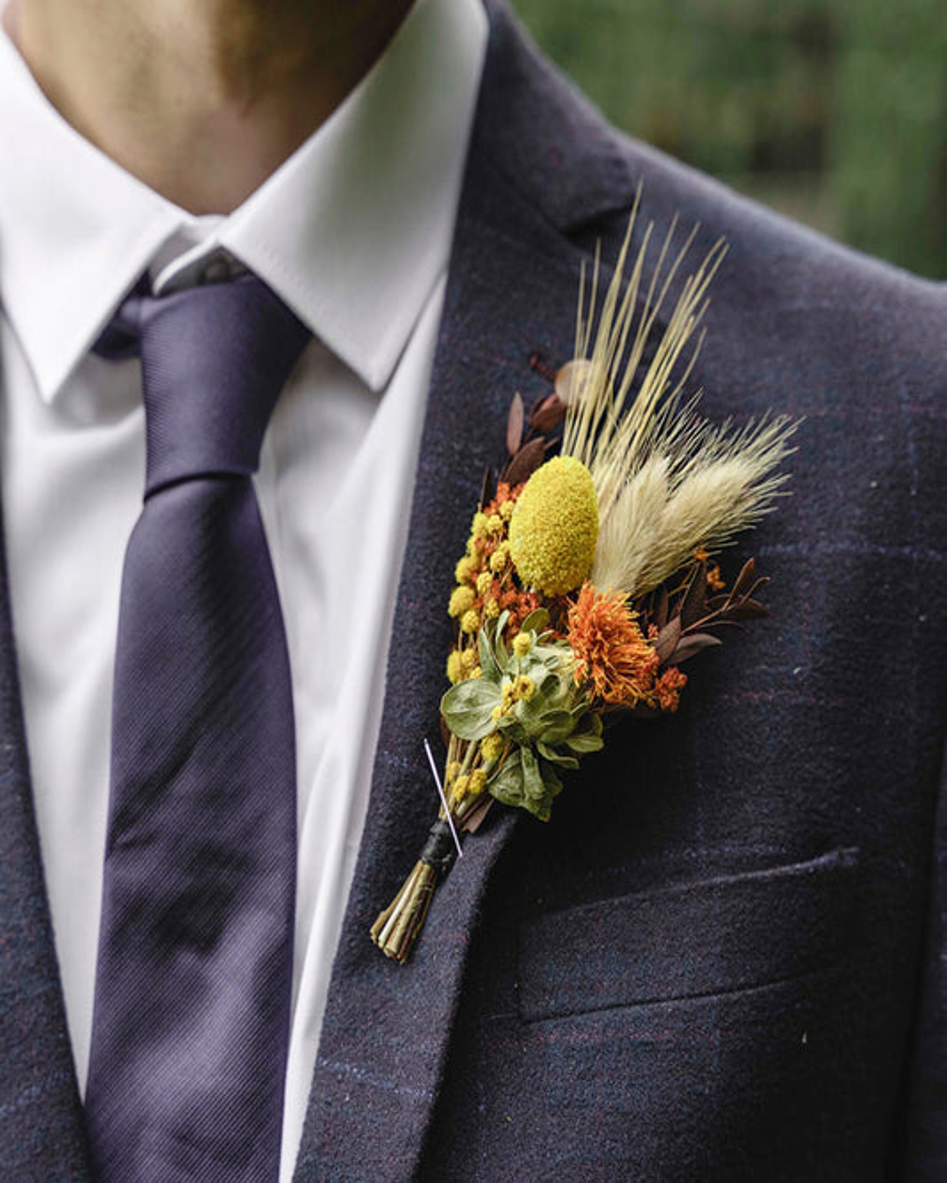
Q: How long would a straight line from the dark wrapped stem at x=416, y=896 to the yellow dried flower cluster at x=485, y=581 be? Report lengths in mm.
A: 89 millimeters
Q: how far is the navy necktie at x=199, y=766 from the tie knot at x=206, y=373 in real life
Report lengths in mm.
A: 118 millimeters
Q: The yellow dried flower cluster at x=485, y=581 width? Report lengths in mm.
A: 23 millimeters
